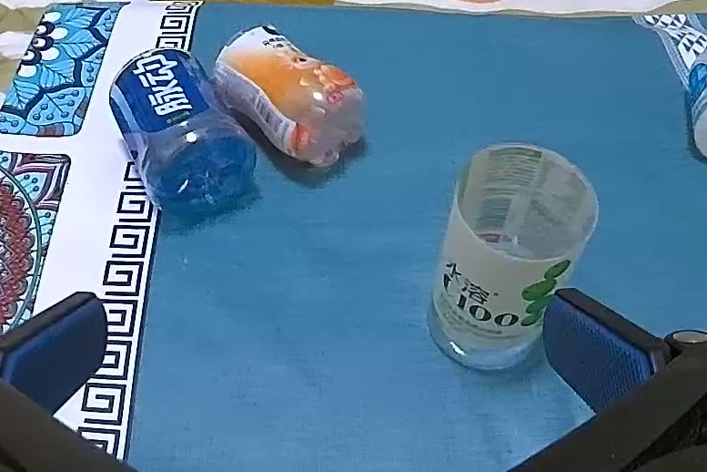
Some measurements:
If the arm picks up objects in order from the left of the image to the right, which does it grab first, the orange bottle at (x=294, y=103) or the blue bottle at (x=180, y=135)?
A: the orange bottle
B: the blue bottle
B: the blue bottle
Would moving the orange bottle at (x=294, y=103) rightward in the camera view bring it horizontally closer to the blue bottle at (x=180, y=135)?
A: no
B: yes
A: no
